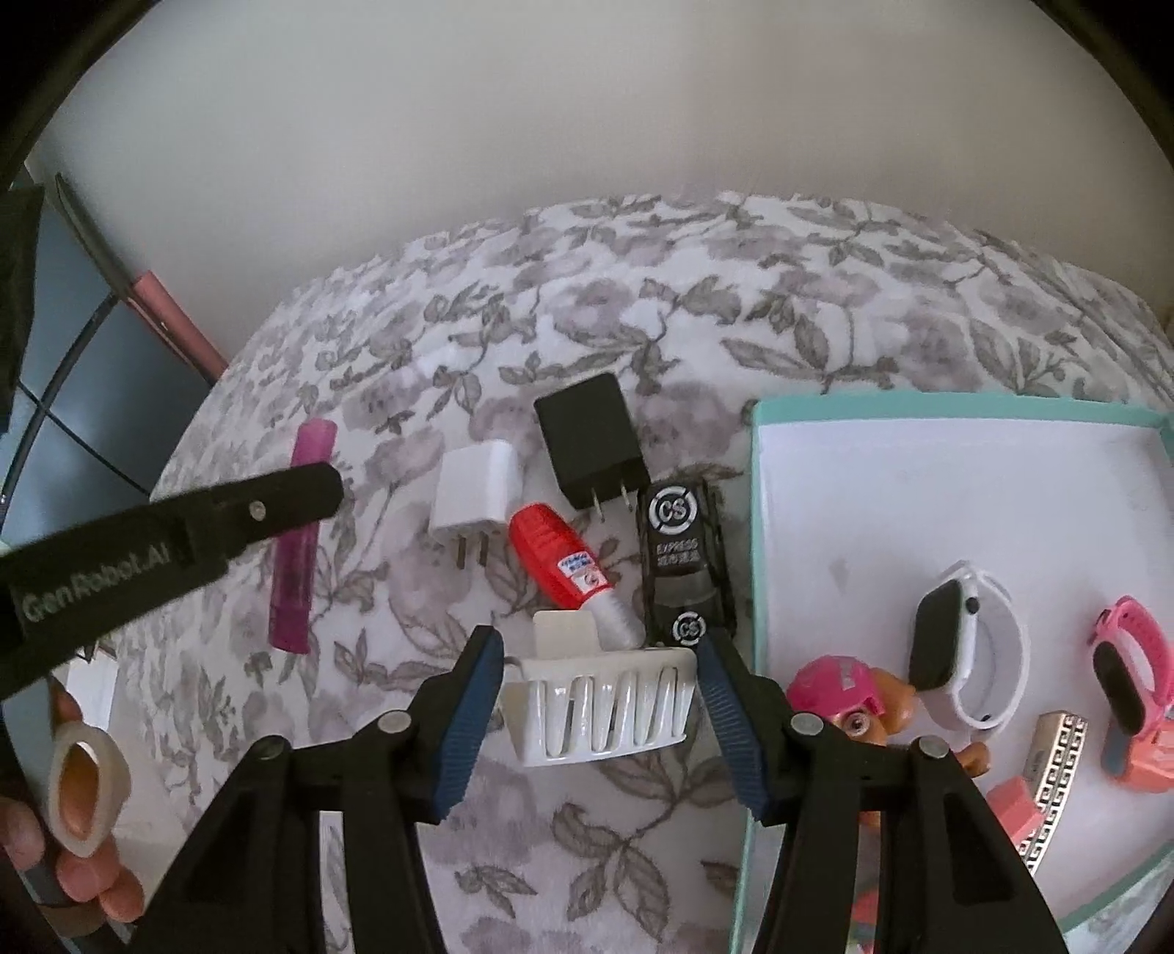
If motion from the white watch's position to the black charger's position continued one more equal step, would it end up to the right or left of the black charger?
Answer: Left.
If the white watch and the black charger were lined up directly in front of the lens without changing how far each is from it, which would stay fully visible, the black charger or the white watch?
Answer: The white watch.
For a viewer looking at a mirror reflection of this photo, which item sits on the left-hand side, the white watch or the black toy car?
Answer: The white watch.
If a robot cleared objects in order of distance from the camera, farthest first, would the black toy car be cleared before the white watch?
Answer: Yes.
